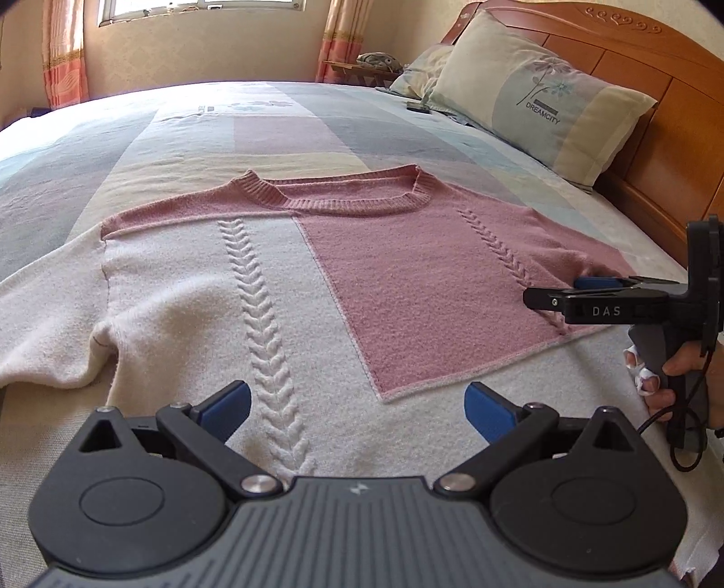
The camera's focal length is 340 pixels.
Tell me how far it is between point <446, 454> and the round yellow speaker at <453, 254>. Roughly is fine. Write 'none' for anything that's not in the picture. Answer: none
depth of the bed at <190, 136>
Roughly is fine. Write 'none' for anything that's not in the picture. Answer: 0.44m
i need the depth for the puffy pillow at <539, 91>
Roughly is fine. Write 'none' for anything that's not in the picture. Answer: 0.66m
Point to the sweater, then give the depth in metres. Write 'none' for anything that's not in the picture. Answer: <281, 272>, 0.24m
